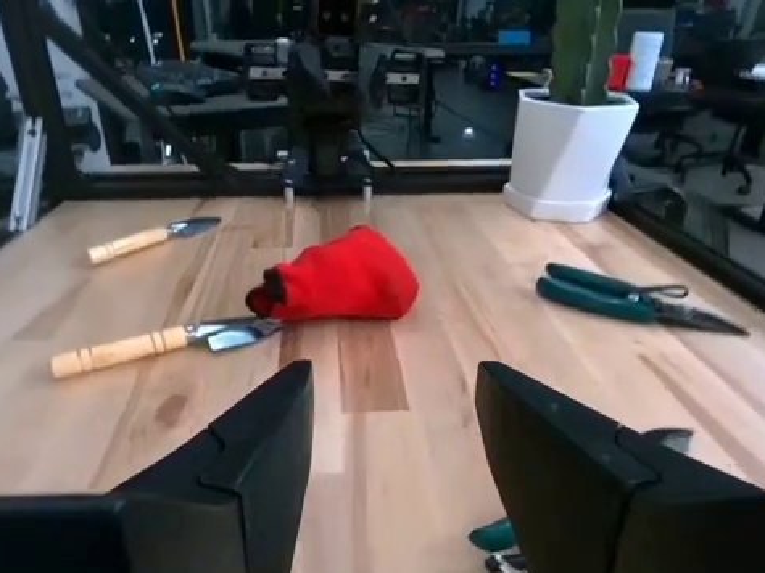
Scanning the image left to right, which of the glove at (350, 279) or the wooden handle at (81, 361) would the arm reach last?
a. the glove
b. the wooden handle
a

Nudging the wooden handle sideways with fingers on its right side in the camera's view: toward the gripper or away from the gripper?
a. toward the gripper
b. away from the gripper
b

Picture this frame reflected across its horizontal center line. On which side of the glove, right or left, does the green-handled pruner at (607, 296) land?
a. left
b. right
b

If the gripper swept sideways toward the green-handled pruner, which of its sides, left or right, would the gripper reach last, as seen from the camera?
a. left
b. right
b

